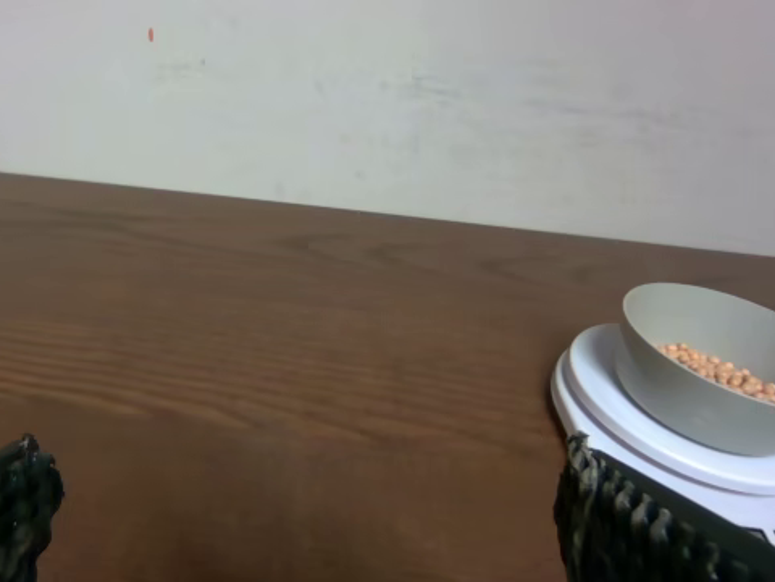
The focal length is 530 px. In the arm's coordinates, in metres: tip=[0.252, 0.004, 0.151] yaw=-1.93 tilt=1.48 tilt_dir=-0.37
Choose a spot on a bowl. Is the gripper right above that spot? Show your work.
Bowl: pixel (675, 314)
Going straight down, the gripper lands: below the picture
Gap right in the picture ~ 0.249 m
Gap up in the picture ~ 0.223 m
Picture right, in the arm's axes = (cos(yaw), sin(yaw)) = (cos(-1.93), sin(-1.93)) = (-0.352, -0.936)
Picture up, in the arm's axes = (-sin(yaw), cos(yaw)) = (0.936, -0.352)
Move = gap right * picture right + gap up * picture up = 0.249 * (-0.352, -0.936) + 0.223 * (0.936, -0.352) = (0.121, -0.312) m
New position = tip + move = (0.252, 0.004) + (0.121, -0.312) = (0.373, -0.308) m
Length of the move = sqrt(0.121**2 + (-0.312)**2) = 0.335 m
Lined up (within 0.02 m)? 0.335 >= 0.02, so no
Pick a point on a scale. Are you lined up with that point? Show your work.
Scale: pixel (762, 492)
Going straight down, the gripper lands: below the picture
Gap right in the picture ~ 0.253 m
Gap up in the picture ~ 0.117 m
Picture right, in the arm's axes = (cos(yaw), sin(yaw)) = (cos(-1.93), sin(-1.93)) = (-0.352, -0.936)
Picture up, in the arm's axes = (-sin(yaw), cos(yaw)) = (0.936, -0.352)
Move = gap right * picture right + gap up * picture up = 0.253 * (-0.352, -0.936) + 0.117 * (0.936, -0.352) = (0.020, -0.278) m
New position = tip + move = (0.252, 0.004) + (0.020, -0.278) = (0.272, -0.274) m
Length of the move = sqrt(0.020**2 + (-0.278)**2) = 0.279 m
Lined up (within 0.02 m)? 0.279 >= 0.02, so no
